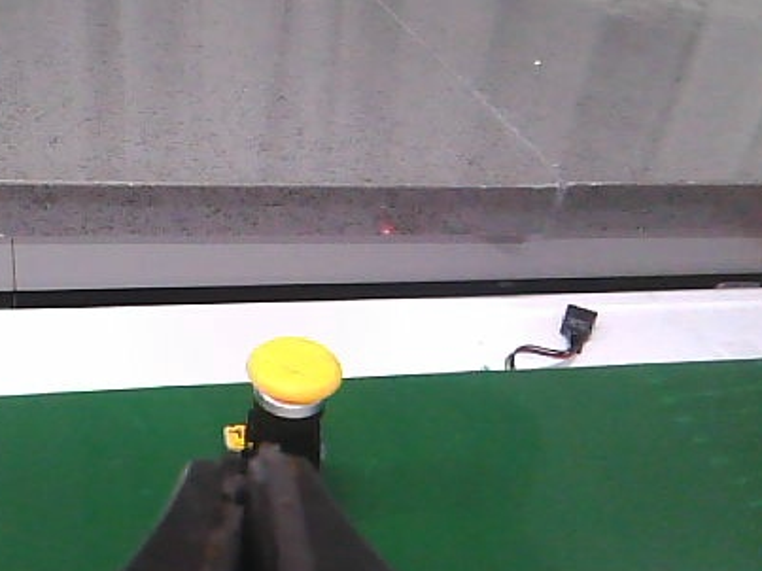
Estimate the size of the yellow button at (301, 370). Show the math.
Physical size ≈ 3.8 cm
Endpoints: (248, 370), (341, 370)
Size in the image = 341 - 248 = 93 px
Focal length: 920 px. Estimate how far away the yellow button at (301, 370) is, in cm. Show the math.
Distance from the camera = focal length × physical size / size in the image = 920 × 3.8 / 93 = 37.6 cm
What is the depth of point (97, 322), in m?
0.620
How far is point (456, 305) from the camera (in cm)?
68.1
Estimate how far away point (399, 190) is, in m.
0.626
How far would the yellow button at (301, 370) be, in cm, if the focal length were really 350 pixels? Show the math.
Distance from the camera = focal length × physical size / size in the image = 350 × 3.8 / 93 = 14.3 cm
